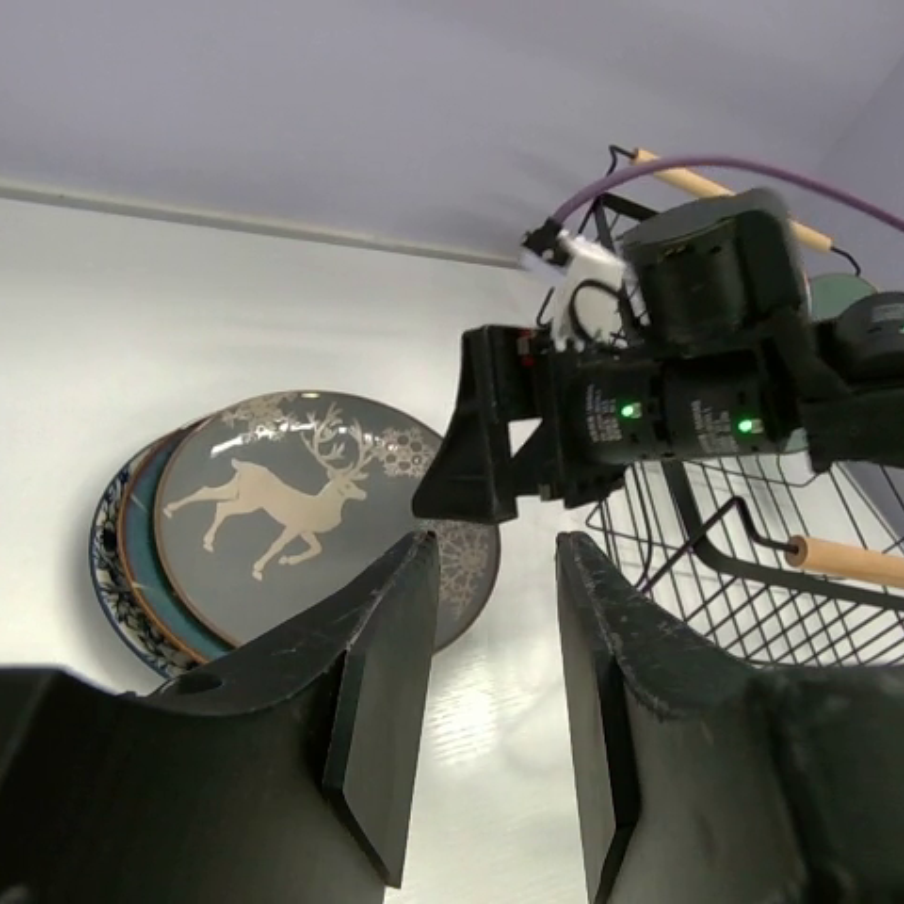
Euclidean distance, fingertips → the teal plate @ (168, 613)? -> Distance is 29.0 cm.
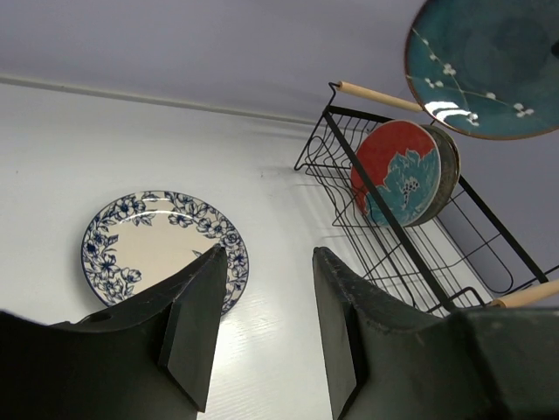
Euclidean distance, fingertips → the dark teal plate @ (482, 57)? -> Distance is 37.8 cm.
